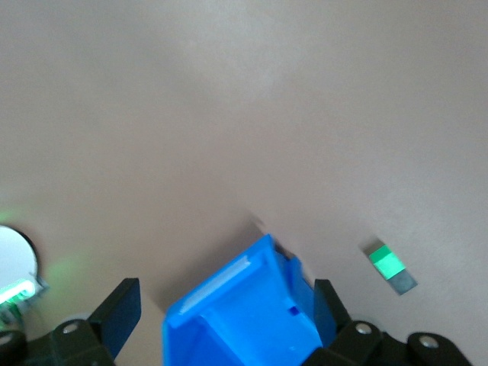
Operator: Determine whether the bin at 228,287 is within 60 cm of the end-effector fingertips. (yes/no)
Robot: Yes.
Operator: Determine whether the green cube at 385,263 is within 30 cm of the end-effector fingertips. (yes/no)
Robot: No.
